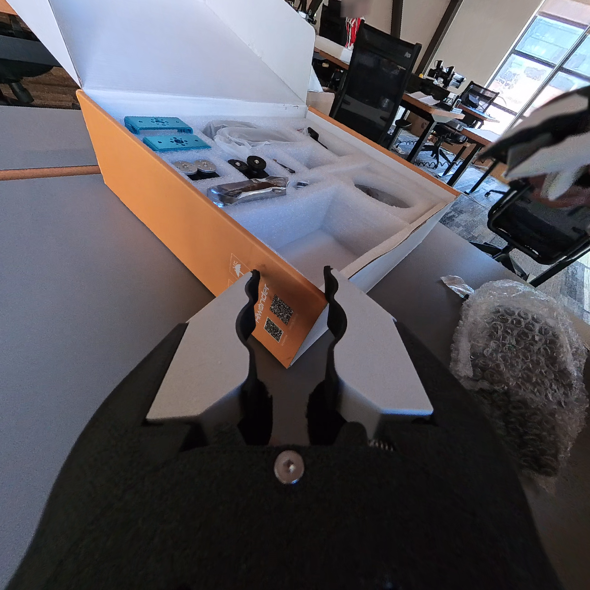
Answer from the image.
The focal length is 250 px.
The direct distance between the silver packet seen at (249, 191) and the open orange box seen at (166, 204) works out to 67 mm.
The z-distance from the camera to the open orange box seen at (166, 204) is 198 mm.
The distance from the camera to the surface at (343, 414) is 77 mm.
Taking depth into account, the surface at (322, 138) and the surface at (332, 418) are 411 mm apart.
The silver packet seen at (249, 191) lies at roughly 207 mm from the camera.
The depth of the surface at (33, 394) is 142 mm.
